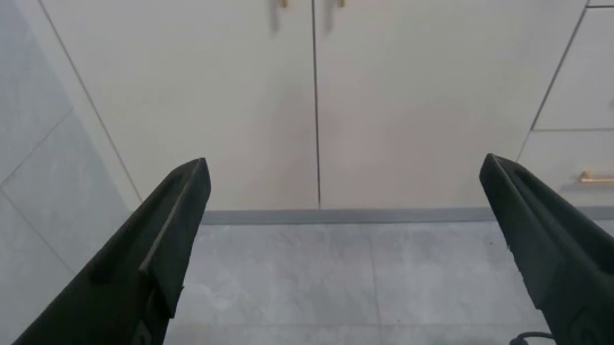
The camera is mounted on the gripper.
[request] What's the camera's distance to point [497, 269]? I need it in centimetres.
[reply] around 86.5 centimetres
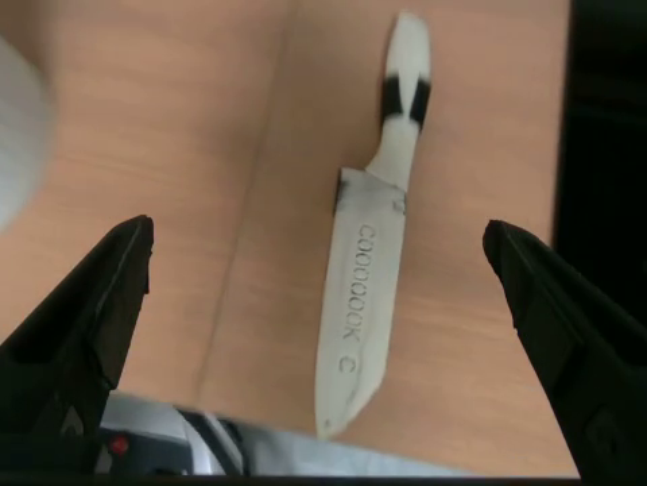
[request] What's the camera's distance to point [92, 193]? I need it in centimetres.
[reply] around 29.4 centimetres
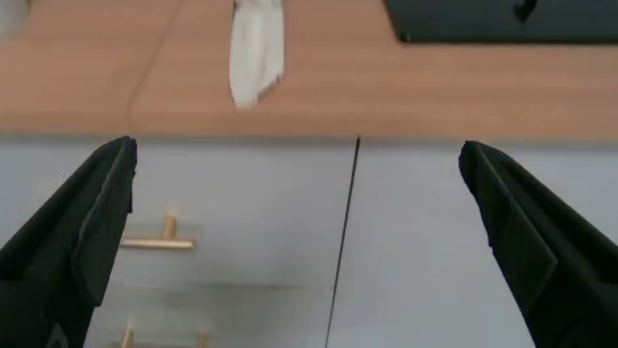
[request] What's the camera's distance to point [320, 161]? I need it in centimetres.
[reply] around 35.4 centimetres
